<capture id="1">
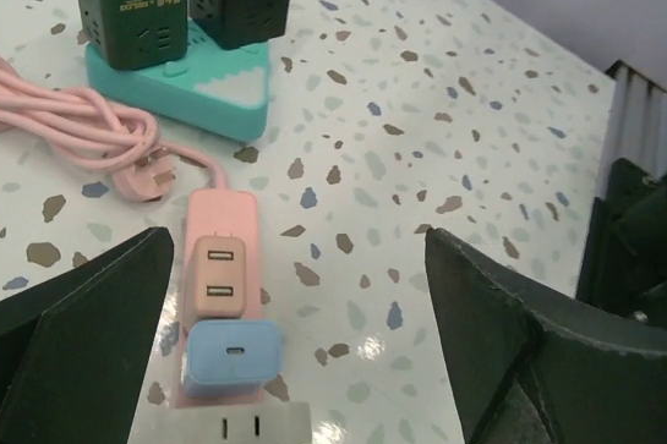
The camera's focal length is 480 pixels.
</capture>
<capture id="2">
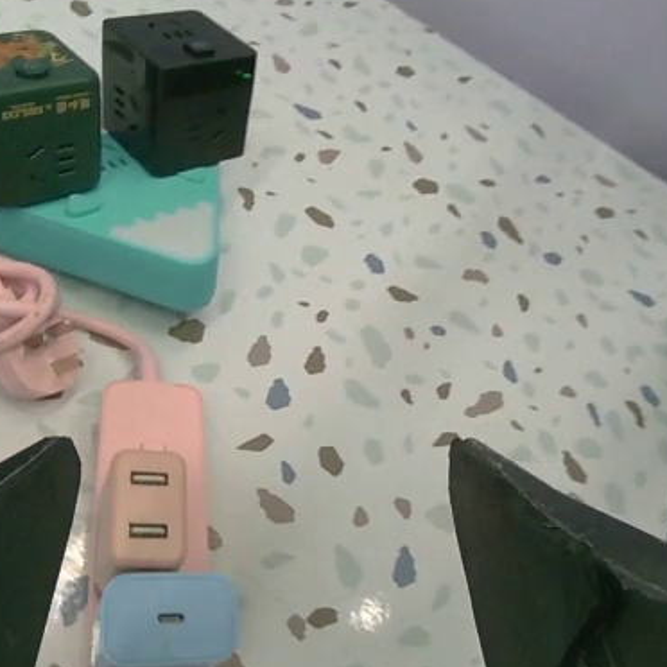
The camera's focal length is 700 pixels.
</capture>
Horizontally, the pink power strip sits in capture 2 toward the left.
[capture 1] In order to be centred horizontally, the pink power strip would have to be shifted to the right.
